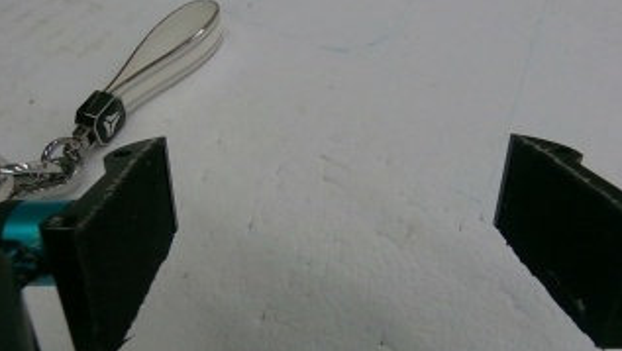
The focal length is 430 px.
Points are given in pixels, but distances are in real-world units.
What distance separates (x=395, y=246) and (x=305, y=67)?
0.324ft

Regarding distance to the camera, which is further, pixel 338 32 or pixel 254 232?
pixel 338 32

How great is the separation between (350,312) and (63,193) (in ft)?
0.355

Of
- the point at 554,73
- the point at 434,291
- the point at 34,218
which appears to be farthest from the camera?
the point at 554,73

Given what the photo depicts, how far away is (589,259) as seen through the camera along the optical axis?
0.079m

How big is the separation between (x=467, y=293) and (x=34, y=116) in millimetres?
179

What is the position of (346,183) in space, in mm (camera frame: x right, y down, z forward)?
(14, 3, 166)

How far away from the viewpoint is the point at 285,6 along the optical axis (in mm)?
233

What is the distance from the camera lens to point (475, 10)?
0.248 meters

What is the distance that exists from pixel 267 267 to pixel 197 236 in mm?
27

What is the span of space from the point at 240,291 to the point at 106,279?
67 millimetres

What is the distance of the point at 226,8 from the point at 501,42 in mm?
148

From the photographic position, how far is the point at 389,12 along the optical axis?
9.39 inches

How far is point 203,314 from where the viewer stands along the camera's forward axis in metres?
0.130

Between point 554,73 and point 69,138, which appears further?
point 554,73

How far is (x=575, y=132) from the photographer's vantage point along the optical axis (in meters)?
0.194

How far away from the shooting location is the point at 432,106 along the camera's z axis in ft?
0.644

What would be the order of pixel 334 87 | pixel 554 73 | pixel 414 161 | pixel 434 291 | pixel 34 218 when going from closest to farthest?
pixel 34 218 → pixel 434 291 → pixel 414 161 → pixel 334 87 → pixel 554 73

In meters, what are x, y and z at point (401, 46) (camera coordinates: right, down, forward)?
(0.046, -0.067, 0.222)

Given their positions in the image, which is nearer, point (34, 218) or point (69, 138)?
point (34, 218)

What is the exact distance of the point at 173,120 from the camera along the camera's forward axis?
0.582ft

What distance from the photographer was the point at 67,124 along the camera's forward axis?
16.9cm

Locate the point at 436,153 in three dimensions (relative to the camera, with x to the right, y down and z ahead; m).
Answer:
(0.052, -0.009, 0.179)
